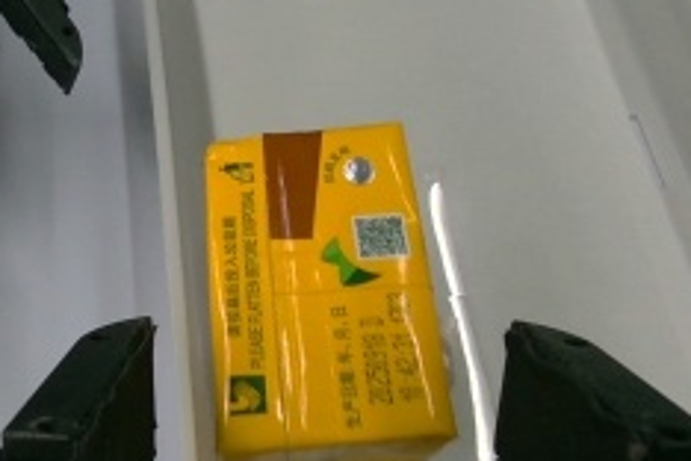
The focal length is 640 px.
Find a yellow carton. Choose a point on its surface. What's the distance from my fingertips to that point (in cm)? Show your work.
Where the fingertips would meet: pixel (315, 353), depth: about 11.2 cm
Yellow carton: pixel (329, 353), depth: about 11.3 cm
Forward = object depth - fingertip depth = 11.3 - 11.2 = 0.1 cm
Right of the fingertips: about 0.2 cm
Down from the fingertips: about 0.0 cm
Distance = sqrt(forward^2 + right^2 + down^2) = sqrt(0.1^2 + 0.2^2 + 0.0^2) = 0.2 cm
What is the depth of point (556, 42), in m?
0.28
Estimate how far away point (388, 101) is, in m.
0.27
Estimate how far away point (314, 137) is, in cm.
13.0
